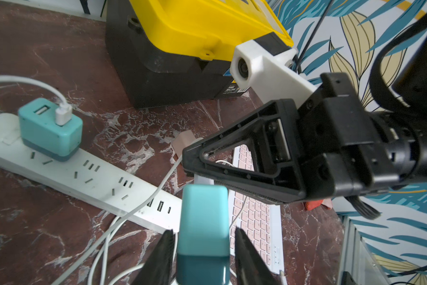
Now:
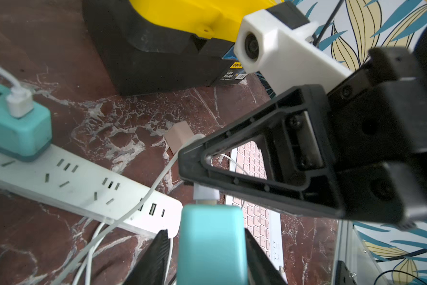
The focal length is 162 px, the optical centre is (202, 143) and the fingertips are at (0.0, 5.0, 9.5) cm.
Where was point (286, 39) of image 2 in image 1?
[268, 63]
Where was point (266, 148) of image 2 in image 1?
[253, 149]
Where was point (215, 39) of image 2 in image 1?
[216, 60]
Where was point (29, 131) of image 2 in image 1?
[68, 136]
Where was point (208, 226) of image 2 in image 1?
[201, 198]
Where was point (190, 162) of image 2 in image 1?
[192, 158]
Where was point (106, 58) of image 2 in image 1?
[124, 76]
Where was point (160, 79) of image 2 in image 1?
[169, 93]
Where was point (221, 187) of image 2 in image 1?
[215, 176]
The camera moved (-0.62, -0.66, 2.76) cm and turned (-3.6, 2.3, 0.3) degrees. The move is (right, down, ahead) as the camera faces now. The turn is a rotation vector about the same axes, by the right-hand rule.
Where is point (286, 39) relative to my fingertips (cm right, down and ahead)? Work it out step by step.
Same point in image 1: (268, 63)
Lens distortion: small
Without the rotation = (268, 63) rotated by (3.6, -2.3, -0.3) degrees = (262, 51)
Disparity in x = 262 - 286 = -24 px
Pixels from centre = 262 - 202 = 60 px
Depth = (focal length * move right - pixels from centre * move ahead) / disparity = (162 * (-0.62) - 60 * 2.76) / (-24) = (-100.44 - 165.6) / (-24) = -266.04 / (-24) = 11.1 cm
Right of the camera: about 5.7 cm
Down from the camera: about -6.6 cm
From the fingertips = (right, down, depth) - fingertips = (5.7, -6.6, 11.1) - (0.0, 5.0, 9.5) = (5.7, -11.6, 1.6) cm
Between the fingers? no
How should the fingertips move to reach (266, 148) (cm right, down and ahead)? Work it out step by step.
Same point in image 1: (253, 149)
Lens distortion: small
Without the rotation = (253, 149) rotated by (3.6, -2.3, -0.3) degrees = (246, 139)
Disparity in x = 246 - 266 = -20 px
Pixels from centre = 246 - 202 = 44 px
Depth = (focal length * move right - pixels from centre * move ahead) / disparity = (162 * (-0.62) - 44 * 2.76) / (-20) = (-100.44 - 121.44) / (-20) = -221.88 / (-20) = 11.1 cm
Right of the camera = (x - centre x) * depth / focal length = (266 - 202) * 11.1 / 162 = 4.4 cm
Down from the camera = (y - centre y) * depth / focal length = (148 - 143) * 11.1 / 162 = 0.3 cm
From the fingertips = (right, down, depth) - fingertips = (4.4, 0.3, 11.1) - (0.0, 5.0, 9.5) = (4.4, -4.7, 1.6) cm
Between the fingers? no
